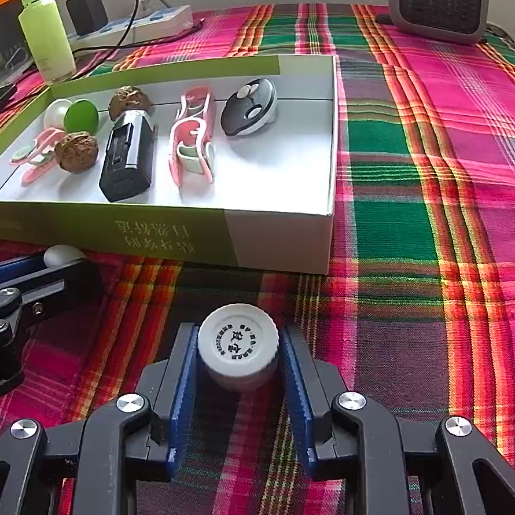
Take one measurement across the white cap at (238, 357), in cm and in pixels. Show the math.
Physical size: about 2.9 cm
Edges: (238, 303), (238, 390)
Size in pixels = 390 - 303 = 87 px
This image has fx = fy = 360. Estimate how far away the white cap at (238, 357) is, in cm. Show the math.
Depth = focal length * physical size / size in pixels = 360 * 2.9 / 87 = 12.0 cm
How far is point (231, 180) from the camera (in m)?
0.190
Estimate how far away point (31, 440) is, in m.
0.060
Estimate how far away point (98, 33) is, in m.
0.422
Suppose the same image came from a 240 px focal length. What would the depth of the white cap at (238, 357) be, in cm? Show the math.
Depth = focal length * physical size / size in pixels = 240 * 2.9 / 87 = 8.0 cm
